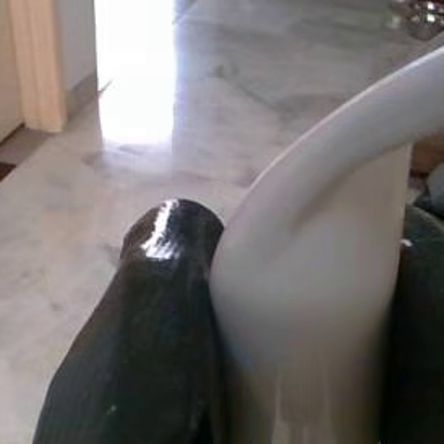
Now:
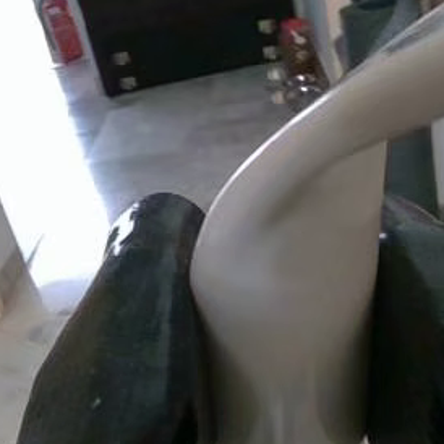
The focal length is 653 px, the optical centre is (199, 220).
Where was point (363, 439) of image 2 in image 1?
on the gripper
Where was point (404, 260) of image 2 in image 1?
on the gripper
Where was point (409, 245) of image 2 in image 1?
on the gripper
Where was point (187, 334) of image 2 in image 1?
on the gripper
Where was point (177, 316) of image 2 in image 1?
on the gripper
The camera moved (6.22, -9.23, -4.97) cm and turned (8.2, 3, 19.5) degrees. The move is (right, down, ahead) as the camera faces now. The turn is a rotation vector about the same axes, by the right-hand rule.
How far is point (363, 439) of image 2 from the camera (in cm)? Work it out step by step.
Same point in image 1: it moves with the camera, so can't triangulate
Depth ≈ 8.3 cm
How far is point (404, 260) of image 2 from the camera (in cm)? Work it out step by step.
Same point in image 1: it moves with the camera, so can't triangulate
Depth ≈ 7.2 cm
